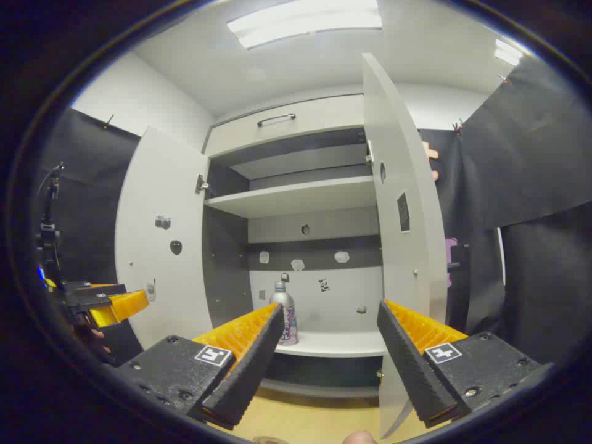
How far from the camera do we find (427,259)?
0.124 metres

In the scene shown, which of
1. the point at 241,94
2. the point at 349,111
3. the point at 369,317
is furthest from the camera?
the point at 241,94

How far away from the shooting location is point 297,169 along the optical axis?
0.727 m

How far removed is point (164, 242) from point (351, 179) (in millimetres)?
470

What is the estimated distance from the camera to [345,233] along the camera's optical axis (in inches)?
26.01

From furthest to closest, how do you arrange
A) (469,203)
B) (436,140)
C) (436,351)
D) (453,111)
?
(453,111) > (436,140) > (469,203) > (436,351)

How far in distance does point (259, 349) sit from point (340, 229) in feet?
1.998

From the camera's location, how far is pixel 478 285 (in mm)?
608

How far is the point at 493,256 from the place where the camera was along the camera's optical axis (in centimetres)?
59.5

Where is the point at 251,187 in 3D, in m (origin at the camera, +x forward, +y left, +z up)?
(0.803, 0.187, 0.164)

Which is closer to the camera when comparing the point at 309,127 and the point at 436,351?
the point at 436,351

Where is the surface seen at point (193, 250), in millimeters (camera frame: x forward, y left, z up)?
(490, 285, -84)

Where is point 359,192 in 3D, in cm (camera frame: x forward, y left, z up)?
(48.2, -16.2, 8.8)

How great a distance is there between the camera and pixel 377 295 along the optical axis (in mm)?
591

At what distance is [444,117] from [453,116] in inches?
4.70

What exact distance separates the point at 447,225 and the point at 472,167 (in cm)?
43.0

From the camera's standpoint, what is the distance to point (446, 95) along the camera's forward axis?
1.041 meters

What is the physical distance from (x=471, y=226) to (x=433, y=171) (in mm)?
384

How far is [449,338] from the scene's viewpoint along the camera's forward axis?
0.062 m

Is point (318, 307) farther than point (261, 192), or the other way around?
point (318, 307)

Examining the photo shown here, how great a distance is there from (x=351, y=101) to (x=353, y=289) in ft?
2.238

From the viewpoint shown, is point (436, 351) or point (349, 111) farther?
point (349, 111)

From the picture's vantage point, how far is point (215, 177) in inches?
23.23
